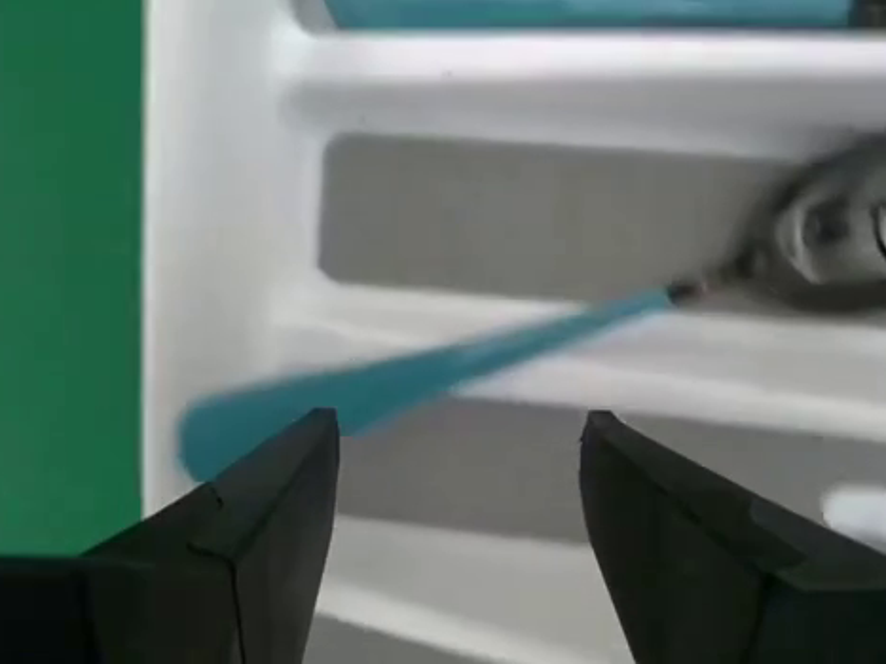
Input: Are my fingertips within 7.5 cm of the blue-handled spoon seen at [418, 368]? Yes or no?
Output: yes
